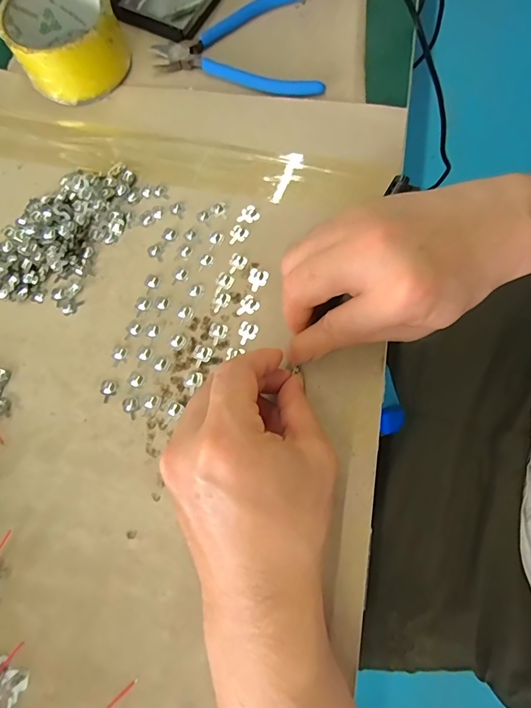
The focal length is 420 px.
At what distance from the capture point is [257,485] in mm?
189

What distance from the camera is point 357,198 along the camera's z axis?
1.036ft

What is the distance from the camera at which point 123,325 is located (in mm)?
309

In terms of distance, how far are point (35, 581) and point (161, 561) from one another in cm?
7.9

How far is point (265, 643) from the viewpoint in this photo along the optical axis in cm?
19.0

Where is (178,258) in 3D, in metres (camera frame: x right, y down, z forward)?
(-0.064, -0.072, 0.314)

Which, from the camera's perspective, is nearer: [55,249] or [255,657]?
[255,657]

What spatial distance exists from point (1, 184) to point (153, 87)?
14.6 cm

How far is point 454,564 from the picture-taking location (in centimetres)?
34.8

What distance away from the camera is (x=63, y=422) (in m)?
0.294

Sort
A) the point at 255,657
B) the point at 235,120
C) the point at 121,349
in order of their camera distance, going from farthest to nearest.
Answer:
the point at 235,120, the point at 121,349, the point at 255,657

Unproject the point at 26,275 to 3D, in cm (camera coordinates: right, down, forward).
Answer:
(-17.7, -6.0, 32.1)

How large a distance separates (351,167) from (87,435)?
0.274 meters

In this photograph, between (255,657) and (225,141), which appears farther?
(225,141)

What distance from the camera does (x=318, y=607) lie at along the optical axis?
0.647ft

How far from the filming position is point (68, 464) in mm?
287

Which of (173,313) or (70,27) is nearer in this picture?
(173,313)

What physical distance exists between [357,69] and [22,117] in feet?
0.928

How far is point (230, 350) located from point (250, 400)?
3.69 inches

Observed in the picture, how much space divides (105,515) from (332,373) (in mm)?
172

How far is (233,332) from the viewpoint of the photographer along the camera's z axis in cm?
30.0

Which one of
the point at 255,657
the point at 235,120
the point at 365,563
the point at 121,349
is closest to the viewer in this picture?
the point at 255,657

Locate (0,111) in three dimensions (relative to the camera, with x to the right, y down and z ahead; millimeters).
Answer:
(-221, -204, 353)
